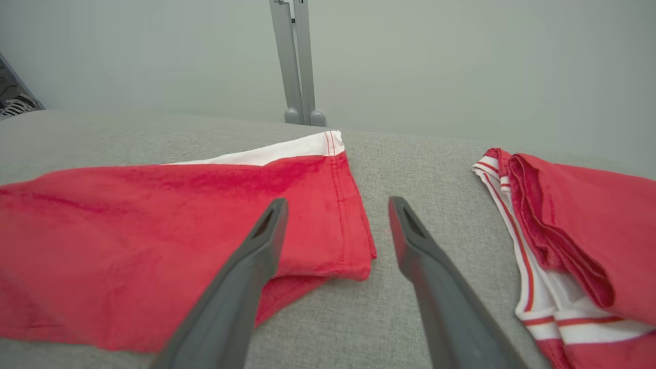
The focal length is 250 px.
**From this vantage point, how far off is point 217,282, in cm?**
About 6.8 centimeters

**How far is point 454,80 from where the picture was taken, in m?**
About 0.522 meters

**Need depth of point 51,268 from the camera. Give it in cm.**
About 13.8 centimeters

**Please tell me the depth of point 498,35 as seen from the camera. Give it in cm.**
About 45.1 centimeters

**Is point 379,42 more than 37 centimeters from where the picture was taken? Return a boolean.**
True

